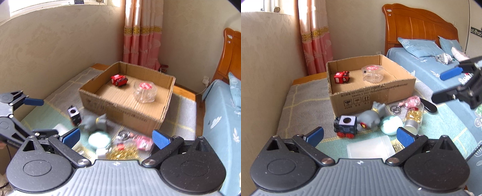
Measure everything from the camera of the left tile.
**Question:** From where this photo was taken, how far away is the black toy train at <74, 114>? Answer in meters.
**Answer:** 0.292 m

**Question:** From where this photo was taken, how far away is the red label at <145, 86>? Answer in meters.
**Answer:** 0.367 m

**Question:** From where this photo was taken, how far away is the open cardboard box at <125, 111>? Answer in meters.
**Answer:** 0.276 m

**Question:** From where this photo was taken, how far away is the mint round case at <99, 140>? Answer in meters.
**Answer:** 0.267 m

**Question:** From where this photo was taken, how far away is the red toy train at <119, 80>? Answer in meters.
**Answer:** 0.417 m

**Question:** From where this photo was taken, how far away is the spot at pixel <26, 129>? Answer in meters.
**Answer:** 0.134 m

